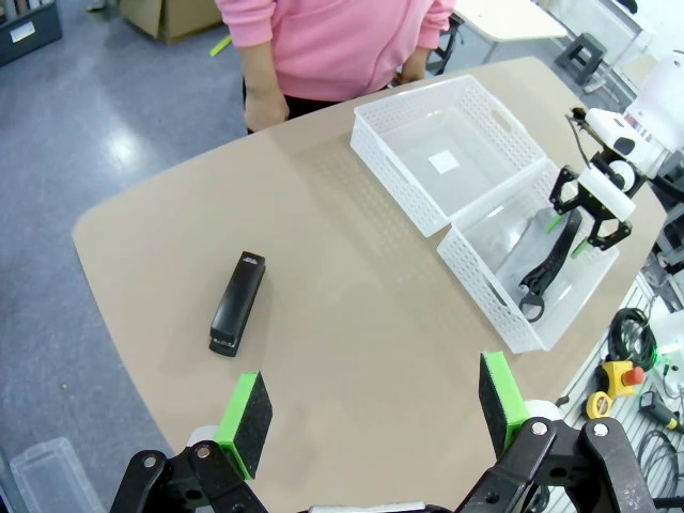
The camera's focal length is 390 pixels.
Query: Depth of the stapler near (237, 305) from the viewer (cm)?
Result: 40
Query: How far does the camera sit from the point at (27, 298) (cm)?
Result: 114
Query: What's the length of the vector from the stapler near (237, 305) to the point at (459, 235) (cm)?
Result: 29
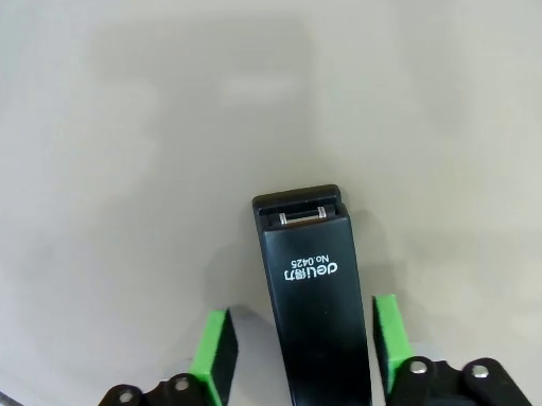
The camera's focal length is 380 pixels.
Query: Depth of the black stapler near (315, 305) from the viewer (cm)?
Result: 11
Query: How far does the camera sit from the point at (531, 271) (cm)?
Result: 16
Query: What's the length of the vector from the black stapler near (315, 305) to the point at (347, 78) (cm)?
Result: 8
